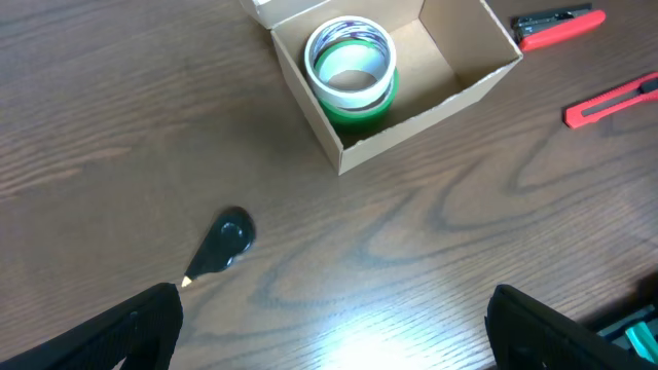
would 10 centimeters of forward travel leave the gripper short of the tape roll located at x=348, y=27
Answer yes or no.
yes

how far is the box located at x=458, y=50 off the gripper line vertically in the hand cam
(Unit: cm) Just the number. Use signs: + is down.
-4.4

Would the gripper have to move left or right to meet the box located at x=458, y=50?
right

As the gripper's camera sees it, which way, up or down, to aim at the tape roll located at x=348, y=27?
up

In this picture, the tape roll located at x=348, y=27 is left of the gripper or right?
right

